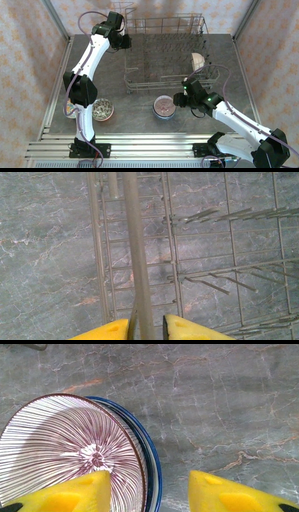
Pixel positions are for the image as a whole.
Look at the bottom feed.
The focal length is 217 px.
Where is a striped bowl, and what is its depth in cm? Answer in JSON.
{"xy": [64, 452], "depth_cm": 18.3}
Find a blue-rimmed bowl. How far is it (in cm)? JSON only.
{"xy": [155, 459], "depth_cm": 14.7}
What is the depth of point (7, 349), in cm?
28.2
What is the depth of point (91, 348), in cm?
23.7
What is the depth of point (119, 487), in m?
0.172
